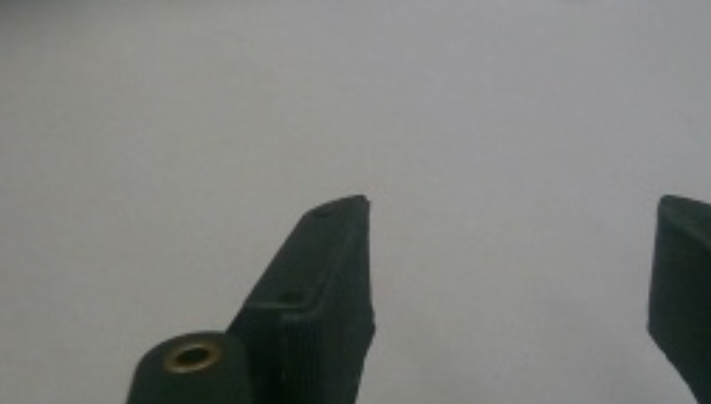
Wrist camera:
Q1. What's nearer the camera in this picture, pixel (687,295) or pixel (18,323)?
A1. Pixel (687,295).

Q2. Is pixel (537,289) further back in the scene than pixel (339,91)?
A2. No.

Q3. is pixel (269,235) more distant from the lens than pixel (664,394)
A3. Yes.

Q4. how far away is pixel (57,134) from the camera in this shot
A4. 269 mm.

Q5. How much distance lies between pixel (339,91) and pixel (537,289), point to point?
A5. 135 mm.

